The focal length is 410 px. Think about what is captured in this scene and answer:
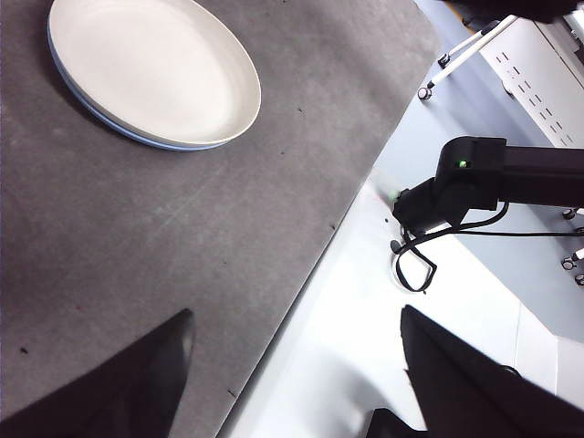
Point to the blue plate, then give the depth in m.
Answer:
(90, 108), 0.355 m

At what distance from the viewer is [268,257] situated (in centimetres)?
42.3

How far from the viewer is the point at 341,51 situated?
0.643 meters

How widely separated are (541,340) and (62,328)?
68.0 centimetres

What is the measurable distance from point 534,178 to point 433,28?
1.897ft

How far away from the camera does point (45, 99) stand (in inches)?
13.79

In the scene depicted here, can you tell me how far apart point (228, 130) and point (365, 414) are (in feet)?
1.068

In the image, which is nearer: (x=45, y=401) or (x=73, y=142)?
(x=45, y=401)

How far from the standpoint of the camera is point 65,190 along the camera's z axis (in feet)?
1.088

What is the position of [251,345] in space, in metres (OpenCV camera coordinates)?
(-0.043, 0.114, 0.376)

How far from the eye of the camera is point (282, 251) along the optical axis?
0.436 m

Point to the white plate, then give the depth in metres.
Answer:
[150,69], 0.421 metres

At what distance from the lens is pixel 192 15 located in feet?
1.537

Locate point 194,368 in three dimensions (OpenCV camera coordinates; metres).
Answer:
(-0.085, 0.122, 0.341)

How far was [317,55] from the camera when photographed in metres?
0.604

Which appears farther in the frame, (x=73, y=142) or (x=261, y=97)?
(x=261, y=97)

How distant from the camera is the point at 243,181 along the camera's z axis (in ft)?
1.450

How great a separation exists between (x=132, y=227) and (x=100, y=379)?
0.290 m

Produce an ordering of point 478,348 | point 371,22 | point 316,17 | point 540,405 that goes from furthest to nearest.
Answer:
1. point 371,22
2. point 316,17
3. point 478,348
4. point 540,405
